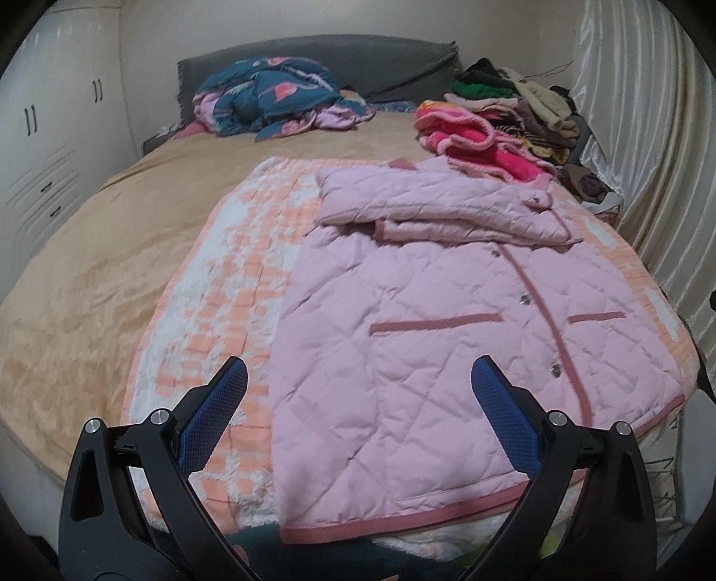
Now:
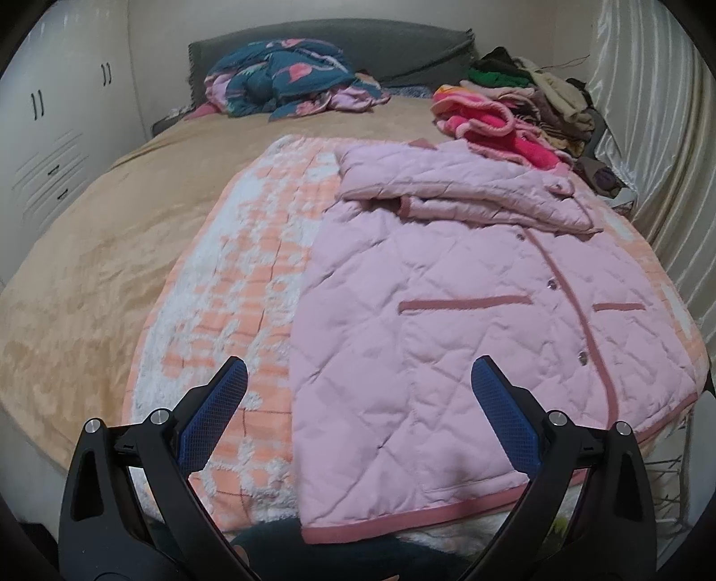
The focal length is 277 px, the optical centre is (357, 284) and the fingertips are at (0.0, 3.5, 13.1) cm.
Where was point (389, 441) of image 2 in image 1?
[359, 453]
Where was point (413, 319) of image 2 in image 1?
[382, 341]
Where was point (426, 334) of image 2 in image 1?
[395, 355]
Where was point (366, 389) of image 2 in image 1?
[338, 405]
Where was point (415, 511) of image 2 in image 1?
[386, 517]
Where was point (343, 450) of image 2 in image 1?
[315, 460]
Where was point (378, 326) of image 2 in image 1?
[350, 348]
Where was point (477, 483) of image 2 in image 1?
[445, 492]
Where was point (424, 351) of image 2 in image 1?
[393, 370]
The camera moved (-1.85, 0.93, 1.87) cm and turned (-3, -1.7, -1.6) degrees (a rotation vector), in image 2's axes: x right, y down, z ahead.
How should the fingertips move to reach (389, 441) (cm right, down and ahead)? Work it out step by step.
Match in image 1: (359, 453)
Lens distortion: too large to triangulate
Depth ≈ 16.9 cm
Right of the camera ≈ 2.2 cm
Down from the camera ≈ 10.9 cm
Offset = (right, down, depth) - fingertips = (2.2, 10.9, 16.9) - (0.0, 3.5, 13.1) = (2.2, 7.4, 3.8) cm
If I closed now, would that point be between the fingertips? no
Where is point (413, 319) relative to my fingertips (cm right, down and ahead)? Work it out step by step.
Match in image 1: (382, 341)
Lens distortion: small
With the camera's turn undone = (382, 341) rotated by (3, 1.7, 1.6) degrees = (389, 327)
Disparity in x = 389 - 413 = -24 px
Pixels from centre = 389 - 357 = 32 px
Depth = (focal length × move right - pixels from centre × move ahead) / disparity = (277 × (-1.85) - 32 × 1.87) / (-24) = (-512.45 - 59.84) / (-24) = -572.29 / (-24) = 23.8 cm
Right of the camera = (x - centre x) × depth / focal length = (413 - 357) × 23.8 / 277 = 4.8 cm
Down from the camera = (y - centre y) × depth / focal length = (319 - 284) × 23.8 / 277 = 3.0 cm
Offset = (right, down, depth) - fingertips = (4.8, 3.0, 23.8) - (0.0, 3.5, 13.1) = (4.8, -0.5, 10.7) cm
If I closed now, would that point be between the fingertips? no
